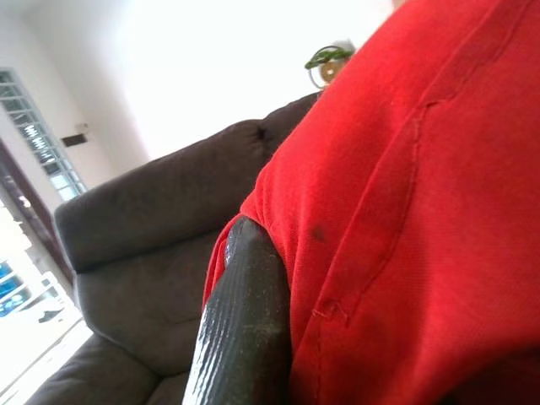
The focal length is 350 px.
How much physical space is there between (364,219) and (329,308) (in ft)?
0.053

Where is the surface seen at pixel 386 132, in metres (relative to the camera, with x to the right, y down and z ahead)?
(0.020, -0.012, 0.061)

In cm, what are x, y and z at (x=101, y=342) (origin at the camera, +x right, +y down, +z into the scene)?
(-48.1, 39.3, 95.4)

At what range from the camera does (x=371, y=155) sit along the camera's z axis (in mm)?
61

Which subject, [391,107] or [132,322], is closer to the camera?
[391,107]

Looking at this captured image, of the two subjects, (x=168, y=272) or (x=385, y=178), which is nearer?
(x=385, y=178)

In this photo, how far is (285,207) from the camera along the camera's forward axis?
0.233ft

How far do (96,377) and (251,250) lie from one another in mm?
992

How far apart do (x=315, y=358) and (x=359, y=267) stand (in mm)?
17

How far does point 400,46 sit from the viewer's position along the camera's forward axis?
6.7cm

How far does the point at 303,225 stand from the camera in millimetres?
64

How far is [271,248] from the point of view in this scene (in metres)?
0.071

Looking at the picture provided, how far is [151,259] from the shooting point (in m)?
0.913

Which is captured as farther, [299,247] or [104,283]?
[104,283]

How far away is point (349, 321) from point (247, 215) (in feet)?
0.124

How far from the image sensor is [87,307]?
0.963m

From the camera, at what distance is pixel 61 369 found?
2.953 feet

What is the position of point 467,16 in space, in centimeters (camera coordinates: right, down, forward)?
(3.5, -3.4, 6.1)

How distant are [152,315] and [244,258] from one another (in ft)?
3.043

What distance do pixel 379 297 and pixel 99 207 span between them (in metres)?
0.987

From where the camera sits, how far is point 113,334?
93.2cm
